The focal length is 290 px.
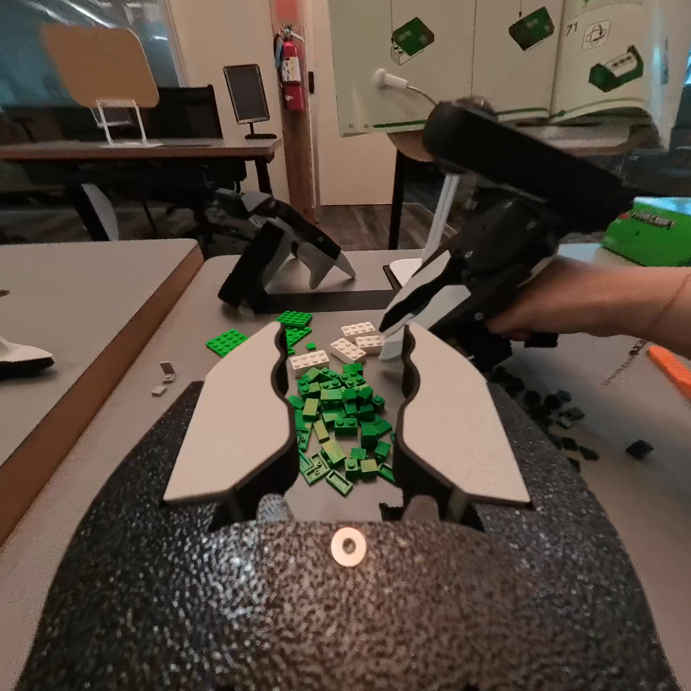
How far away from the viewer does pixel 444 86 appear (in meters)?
0.229

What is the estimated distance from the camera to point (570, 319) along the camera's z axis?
19.1cm

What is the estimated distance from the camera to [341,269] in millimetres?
393

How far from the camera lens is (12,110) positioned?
2.839 meters

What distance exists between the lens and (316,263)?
0.356 metres

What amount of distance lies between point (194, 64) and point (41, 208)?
2.429 metres

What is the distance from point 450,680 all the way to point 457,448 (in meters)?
0.041

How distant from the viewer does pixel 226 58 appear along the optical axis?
2.678 metres

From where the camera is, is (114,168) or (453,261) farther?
(114,168)

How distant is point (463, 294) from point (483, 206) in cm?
299.2

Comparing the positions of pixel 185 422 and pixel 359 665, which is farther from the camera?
pixel 185 422

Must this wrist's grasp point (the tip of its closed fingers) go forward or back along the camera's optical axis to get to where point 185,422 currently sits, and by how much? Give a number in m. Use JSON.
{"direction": "back", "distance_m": 0.067}

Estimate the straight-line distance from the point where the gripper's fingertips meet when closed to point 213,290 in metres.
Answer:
0.294

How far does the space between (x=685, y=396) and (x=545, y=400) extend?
120 millimetres

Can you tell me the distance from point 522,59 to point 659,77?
0.520 feet

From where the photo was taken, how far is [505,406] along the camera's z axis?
8.3 centimetres

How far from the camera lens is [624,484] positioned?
17.8cm

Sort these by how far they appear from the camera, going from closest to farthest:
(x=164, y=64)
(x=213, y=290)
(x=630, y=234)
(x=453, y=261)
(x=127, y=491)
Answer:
(x=127, y=491) → (x=453, y=261) → (x=213, y=290) → (x=630, y=234) → (x=164, y=64)

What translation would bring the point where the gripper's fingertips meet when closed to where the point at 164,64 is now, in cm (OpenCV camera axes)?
(-168.5, -260.8, 255.7)

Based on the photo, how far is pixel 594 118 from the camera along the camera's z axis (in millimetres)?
274

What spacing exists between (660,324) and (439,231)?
22.8cm

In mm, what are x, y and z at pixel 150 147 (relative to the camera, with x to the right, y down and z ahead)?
(-825, -839, 1227)

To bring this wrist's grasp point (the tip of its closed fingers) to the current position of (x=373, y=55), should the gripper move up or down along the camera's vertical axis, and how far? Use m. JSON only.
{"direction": "up", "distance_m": 0.210}

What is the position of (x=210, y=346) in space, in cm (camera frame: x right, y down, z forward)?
(-12.9, 0.1, 27.8)

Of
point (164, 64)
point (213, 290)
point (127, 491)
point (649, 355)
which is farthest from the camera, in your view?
point (164, 64)

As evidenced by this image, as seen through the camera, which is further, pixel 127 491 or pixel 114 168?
pixel 114 168

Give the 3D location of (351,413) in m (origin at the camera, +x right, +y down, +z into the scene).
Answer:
(0.004, 0.048, 0.207)
